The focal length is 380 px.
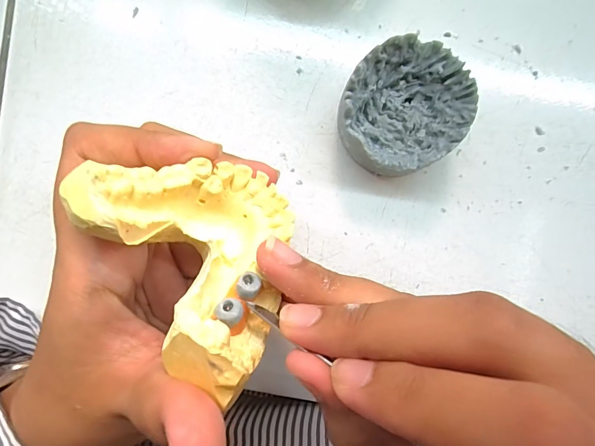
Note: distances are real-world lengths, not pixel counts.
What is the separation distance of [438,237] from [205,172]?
115 mm

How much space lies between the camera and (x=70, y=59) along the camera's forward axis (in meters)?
0.18

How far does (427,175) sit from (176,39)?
13.1cm

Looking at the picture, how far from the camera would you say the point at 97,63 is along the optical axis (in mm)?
176

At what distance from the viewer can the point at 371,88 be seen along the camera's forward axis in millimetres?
160

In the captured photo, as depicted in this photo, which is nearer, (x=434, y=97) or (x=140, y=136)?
(x=140, y=136)

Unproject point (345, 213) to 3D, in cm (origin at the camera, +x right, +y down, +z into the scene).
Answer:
(2.3, -0.4, 17.9)

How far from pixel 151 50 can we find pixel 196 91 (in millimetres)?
28

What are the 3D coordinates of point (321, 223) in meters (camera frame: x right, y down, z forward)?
(0.011, 0.000, 0.179)

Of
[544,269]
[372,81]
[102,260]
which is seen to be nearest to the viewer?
[102,260]

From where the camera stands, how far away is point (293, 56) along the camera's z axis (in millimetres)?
174

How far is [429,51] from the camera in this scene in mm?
152

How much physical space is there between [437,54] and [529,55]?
2.13 inches

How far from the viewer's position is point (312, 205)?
0.585ft

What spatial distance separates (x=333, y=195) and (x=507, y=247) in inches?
3.35

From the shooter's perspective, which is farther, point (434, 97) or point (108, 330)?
point (434, 97)

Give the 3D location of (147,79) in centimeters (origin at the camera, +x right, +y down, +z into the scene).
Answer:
(-6.9, -6.6, 17.6)

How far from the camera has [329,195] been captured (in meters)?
0.18

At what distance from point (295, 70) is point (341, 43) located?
0.078 ft

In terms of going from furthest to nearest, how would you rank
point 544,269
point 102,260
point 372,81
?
point 544,269 → point 372,81 → point 102,260

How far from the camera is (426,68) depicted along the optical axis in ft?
0.51

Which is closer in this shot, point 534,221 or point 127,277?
point 127,277

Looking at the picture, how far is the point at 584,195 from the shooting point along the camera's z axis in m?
0.18
